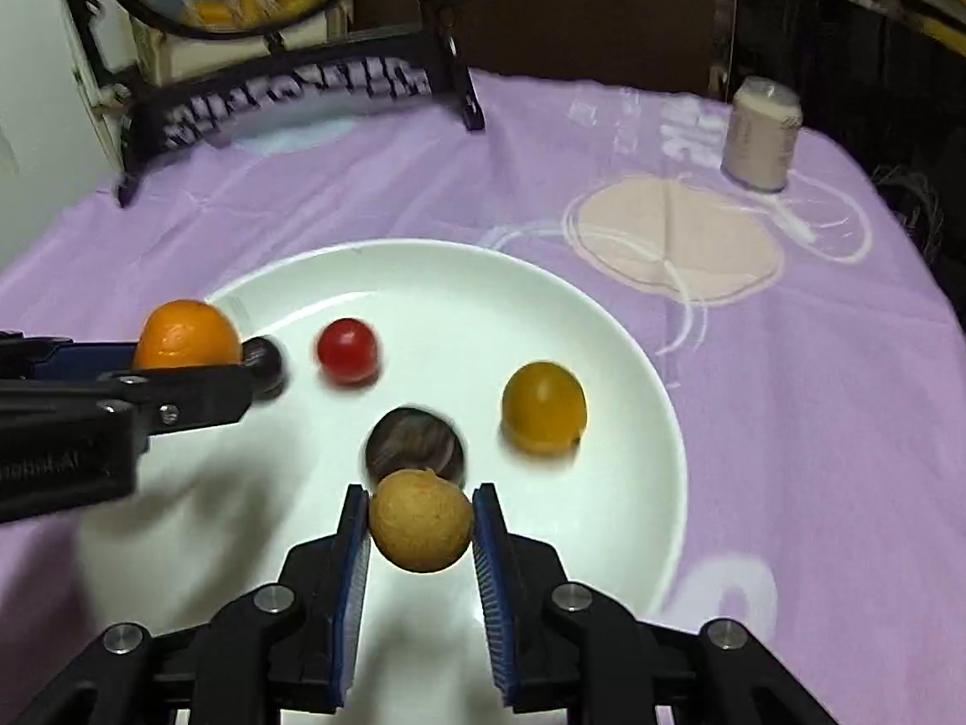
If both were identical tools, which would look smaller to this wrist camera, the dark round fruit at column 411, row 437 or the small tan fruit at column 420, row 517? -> The dark round fruit
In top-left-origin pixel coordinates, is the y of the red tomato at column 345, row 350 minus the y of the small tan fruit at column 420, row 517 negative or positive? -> Negative
